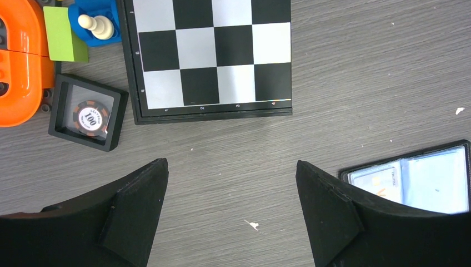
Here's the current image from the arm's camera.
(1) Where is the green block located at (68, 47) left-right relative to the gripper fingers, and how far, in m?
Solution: left 0.165 m
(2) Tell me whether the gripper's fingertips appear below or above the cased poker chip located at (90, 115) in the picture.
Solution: below
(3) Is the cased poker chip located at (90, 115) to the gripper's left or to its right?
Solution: left
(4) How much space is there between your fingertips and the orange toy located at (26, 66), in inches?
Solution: 9.6 in
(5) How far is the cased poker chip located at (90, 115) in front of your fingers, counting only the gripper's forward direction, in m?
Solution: 0.108 m
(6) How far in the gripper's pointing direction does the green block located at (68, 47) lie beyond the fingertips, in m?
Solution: 0.139 m
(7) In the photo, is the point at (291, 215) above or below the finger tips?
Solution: below
